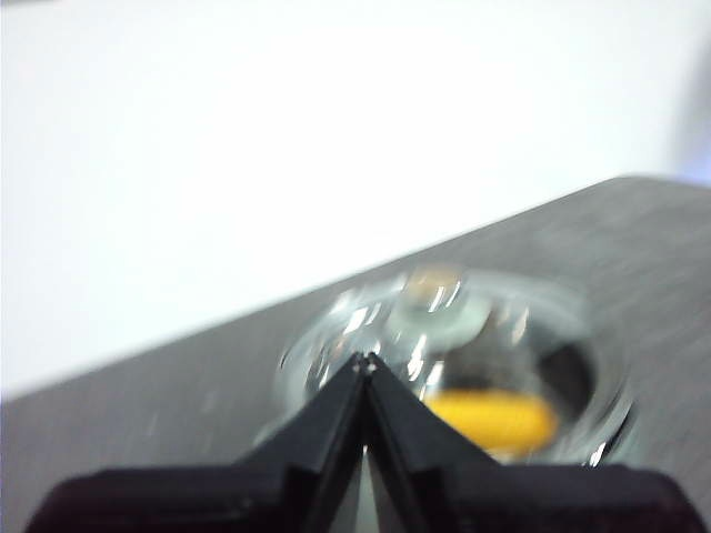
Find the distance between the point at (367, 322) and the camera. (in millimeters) 442 millimeters.
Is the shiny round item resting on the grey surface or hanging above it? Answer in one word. Resting
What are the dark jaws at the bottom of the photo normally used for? They are used for gripping and picking up objects.
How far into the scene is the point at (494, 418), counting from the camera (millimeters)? 369 millimeters.
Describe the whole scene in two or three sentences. A shiny, rounded metal and glass-like item sits on a dark grey surface, with a bright yellow object by it and a smaller orange-brown one near its top. The dark jaws of a gripper reach in from the bottom edge. The background is a plain, bright white, and the picture is quite blurry.
